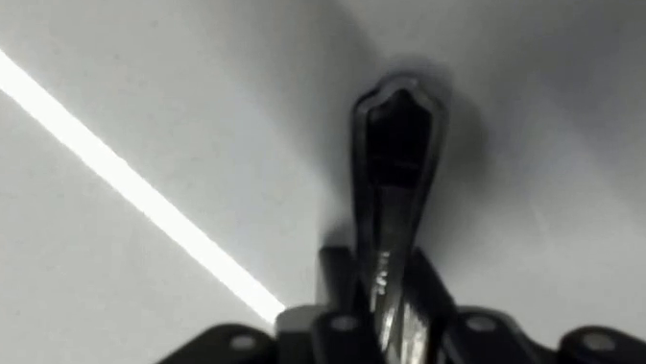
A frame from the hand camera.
In this image, the spot at pixel (180, 327) is behind the spot at pixel (146, 79) by roughly 0.04 m.
Relative to the camera, the spot at pixel (385, 224) sits at a depth of 0.16 m.
From the lens, the spot at pixel (176, 309) is about 0.18 m away.
